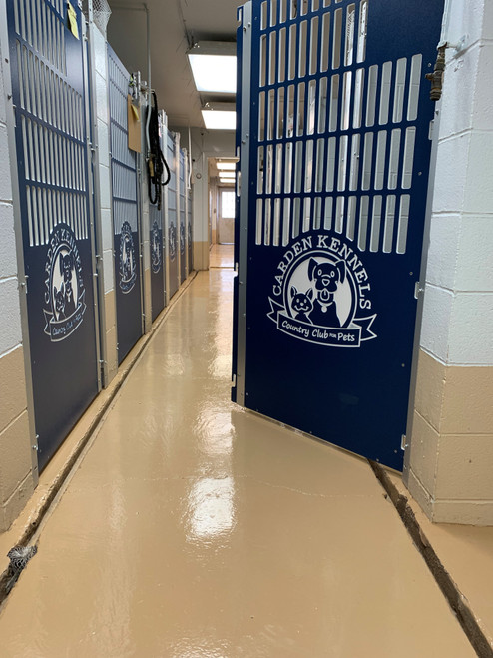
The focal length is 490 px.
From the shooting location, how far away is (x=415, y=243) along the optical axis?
1967 millimetres

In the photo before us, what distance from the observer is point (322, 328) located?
2377 millimetres

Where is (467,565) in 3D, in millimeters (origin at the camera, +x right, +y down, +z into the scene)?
(725, 775, 1594)

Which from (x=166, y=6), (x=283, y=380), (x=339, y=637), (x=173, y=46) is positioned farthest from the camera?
(x=173, y=46)

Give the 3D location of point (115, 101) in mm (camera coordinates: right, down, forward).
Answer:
(-939, -1628, 3479)

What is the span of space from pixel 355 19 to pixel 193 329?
10.9 ft

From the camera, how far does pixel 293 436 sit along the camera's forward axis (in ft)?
8.41

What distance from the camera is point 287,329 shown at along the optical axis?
8.34 ft

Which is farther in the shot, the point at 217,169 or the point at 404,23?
the point at 217,169

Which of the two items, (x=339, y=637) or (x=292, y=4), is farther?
(x=292, y=4)

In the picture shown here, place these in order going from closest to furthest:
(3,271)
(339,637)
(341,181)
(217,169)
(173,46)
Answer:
(339,637)
(3,271)
(341,181)
(173,46)
(217,169)

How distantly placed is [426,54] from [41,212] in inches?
66.6

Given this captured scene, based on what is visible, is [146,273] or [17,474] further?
[146,273]

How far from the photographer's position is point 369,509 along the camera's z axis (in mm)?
1924

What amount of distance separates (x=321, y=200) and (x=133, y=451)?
4.96 ft

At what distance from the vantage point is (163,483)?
208 cm

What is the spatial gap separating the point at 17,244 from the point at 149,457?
1.12 meters

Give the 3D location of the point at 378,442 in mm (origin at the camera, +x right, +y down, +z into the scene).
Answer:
(606, 521, 2227)

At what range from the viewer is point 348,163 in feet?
7.12

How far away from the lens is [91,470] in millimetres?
2184

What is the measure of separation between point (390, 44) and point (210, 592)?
83.4 inches

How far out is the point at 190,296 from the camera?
6.95 metres

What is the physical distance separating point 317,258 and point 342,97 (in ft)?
2.34
